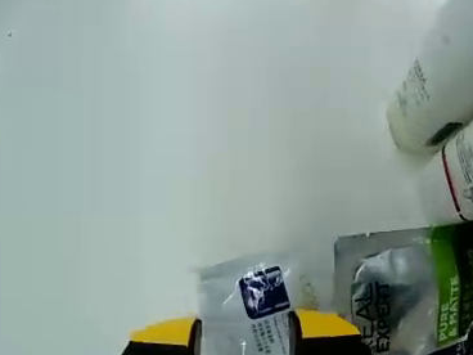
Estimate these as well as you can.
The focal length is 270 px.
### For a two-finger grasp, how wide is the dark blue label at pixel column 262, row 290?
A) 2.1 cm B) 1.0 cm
A)

